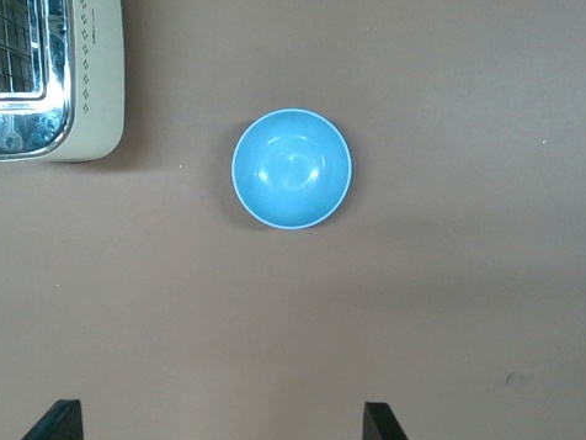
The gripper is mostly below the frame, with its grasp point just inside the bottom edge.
Which horizontal and vertical shift centers the end effector on the blue bowl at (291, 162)? 5.6 centimetres to the right / 13.2 centimetres up
How far should the end effector advance along its axis to be level with the blue bowl? 42.5 centimetres
